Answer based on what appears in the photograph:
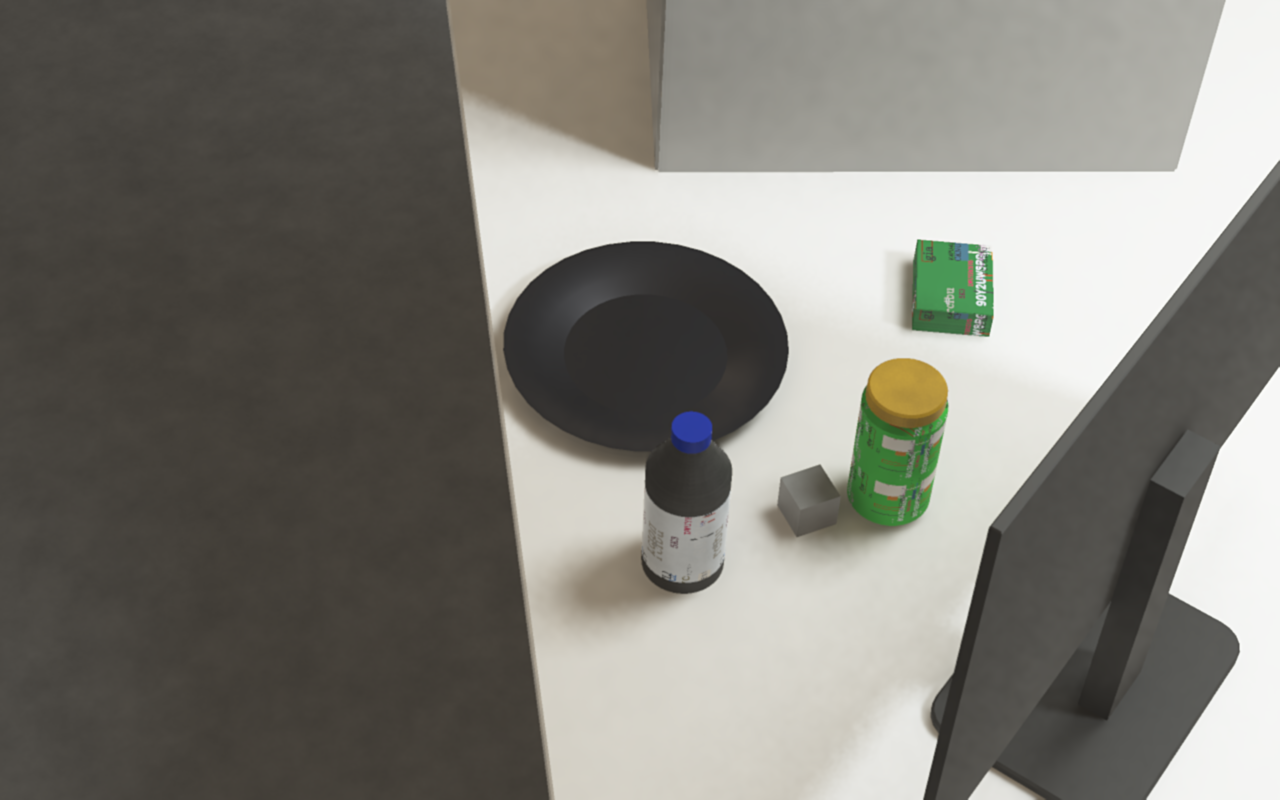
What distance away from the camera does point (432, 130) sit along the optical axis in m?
3.087

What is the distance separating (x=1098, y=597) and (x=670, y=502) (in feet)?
1.074

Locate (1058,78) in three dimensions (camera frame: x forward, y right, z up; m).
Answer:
(1.962, 0.378, 0.290)

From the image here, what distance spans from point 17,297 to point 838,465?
1.446 m

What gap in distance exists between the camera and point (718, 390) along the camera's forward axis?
185.1 cm

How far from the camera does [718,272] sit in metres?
1.929

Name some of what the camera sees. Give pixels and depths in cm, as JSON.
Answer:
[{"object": "plate", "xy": [644, 343], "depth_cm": 188.6}, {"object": "jar", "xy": [898, 441], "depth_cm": 168.0}]

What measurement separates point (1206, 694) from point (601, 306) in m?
0.614

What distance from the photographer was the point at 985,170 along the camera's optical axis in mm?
2045

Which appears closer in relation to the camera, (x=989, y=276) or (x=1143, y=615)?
(x=1143, y=615)

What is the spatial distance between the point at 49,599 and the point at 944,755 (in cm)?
150.6

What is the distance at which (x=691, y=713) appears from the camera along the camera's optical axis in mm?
1644

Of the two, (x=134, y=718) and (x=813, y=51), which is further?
(x=134, y=718)

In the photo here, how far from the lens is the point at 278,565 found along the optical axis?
2.578 m

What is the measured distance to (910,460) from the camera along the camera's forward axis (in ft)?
5.568

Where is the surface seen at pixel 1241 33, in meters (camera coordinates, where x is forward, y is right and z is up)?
(2.192, 0.606, 0.369)

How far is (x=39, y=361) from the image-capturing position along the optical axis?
2.779 m

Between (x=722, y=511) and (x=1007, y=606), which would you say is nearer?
(x=1007, y=606)
